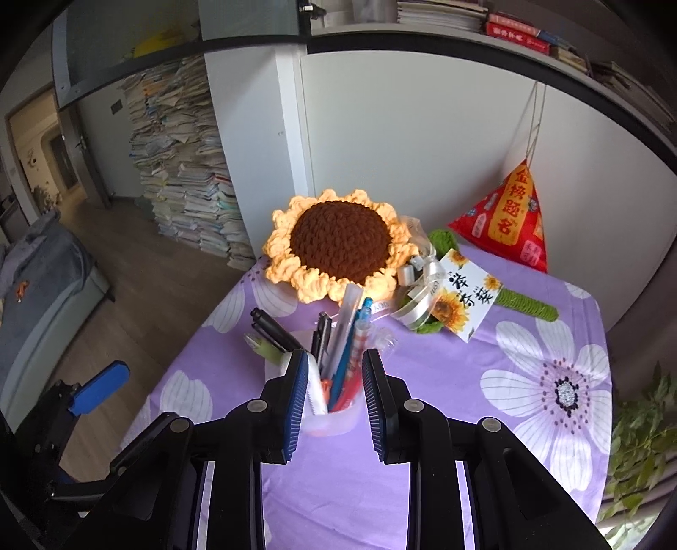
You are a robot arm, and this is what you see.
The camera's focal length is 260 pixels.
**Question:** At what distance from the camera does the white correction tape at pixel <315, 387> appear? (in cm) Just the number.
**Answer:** 16.1

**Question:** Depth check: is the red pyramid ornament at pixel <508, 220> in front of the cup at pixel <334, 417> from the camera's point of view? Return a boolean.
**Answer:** False

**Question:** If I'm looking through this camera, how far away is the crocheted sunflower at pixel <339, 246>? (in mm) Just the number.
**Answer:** 300

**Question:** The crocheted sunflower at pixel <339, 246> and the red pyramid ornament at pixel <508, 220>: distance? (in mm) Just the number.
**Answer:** 323

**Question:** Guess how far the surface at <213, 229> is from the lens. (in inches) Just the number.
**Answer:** 43.1

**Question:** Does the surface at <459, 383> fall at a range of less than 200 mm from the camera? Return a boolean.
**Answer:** False

